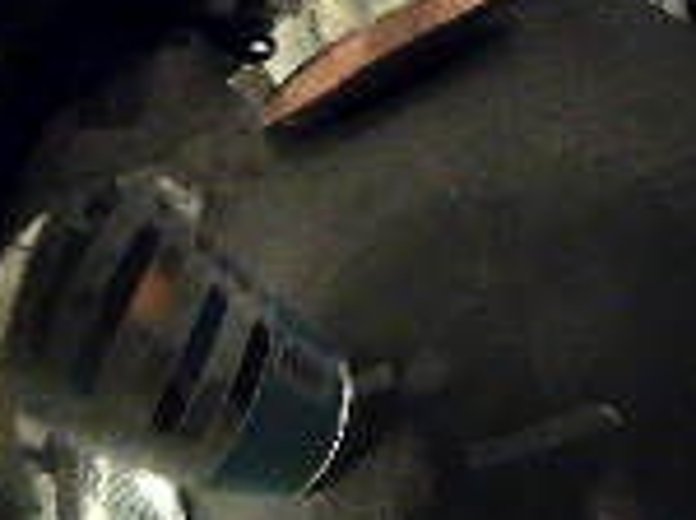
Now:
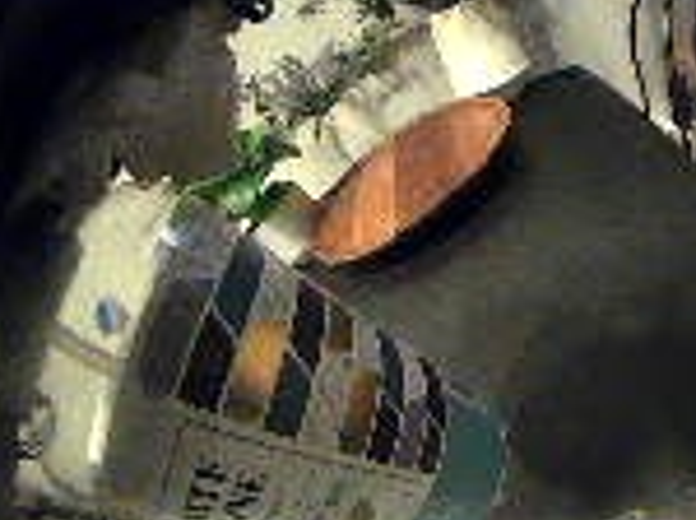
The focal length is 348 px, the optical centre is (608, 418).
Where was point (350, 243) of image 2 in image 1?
[297, 101]
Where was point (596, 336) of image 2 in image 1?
[568, 166]
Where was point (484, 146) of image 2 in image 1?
[470, 9]
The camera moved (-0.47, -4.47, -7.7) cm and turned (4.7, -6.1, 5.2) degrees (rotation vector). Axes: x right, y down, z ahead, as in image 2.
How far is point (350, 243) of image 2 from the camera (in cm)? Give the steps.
In image 1: (297, 101)
Lens distortion: too large to triangulate
Estimated depth ≈ 25.9 cm
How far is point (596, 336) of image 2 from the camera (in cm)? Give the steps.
In image 1: (568, 166)
Lens distortion: too large to triangulate
Estimated depth ≈ 21.7 cm
